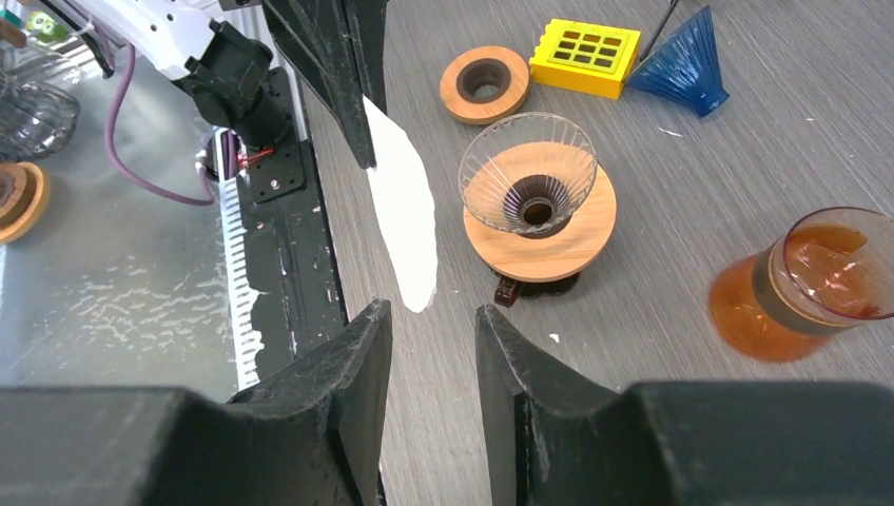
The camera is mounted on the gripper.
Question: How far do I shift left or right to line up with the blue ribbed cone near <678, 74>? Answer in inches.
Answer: Looks like 8.9 in to the right.

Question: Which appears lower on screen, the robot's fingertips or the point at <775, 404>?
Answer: The point at <775, 404> is lower in the picture.

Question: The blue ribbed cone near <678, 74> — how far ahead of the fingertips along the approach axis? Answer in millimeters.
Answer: 320 mm in the pointing direction.

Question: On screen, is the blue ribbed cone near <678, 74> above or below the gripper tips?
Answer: In the photo, the blue ribbed cone near <678, 74> is above the gripper tips.

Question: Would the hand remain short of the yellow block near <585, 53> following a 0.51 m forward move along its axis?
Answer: no

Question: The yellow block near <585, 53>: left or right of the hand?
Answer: Right!

